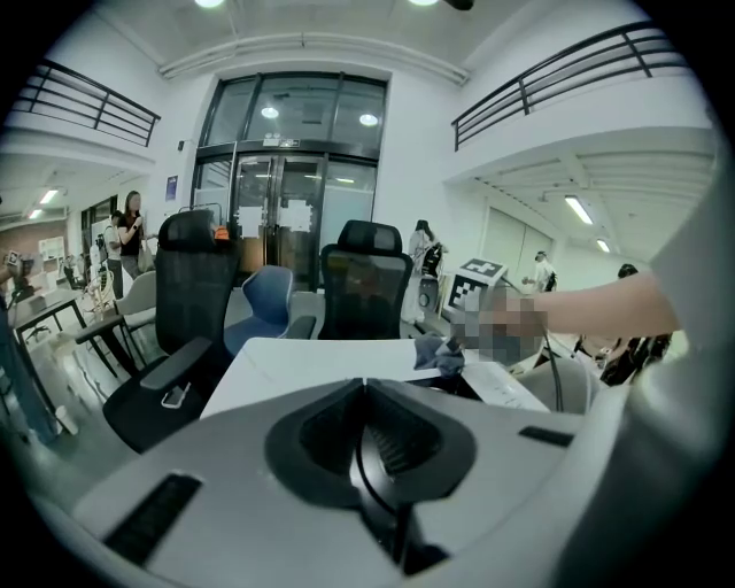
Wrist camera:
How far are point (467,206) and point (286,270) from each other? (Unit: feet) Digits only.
11.6
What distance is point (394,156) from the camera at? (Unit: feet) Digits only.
8.3
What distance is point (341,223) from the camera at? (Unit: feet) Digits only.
9.8
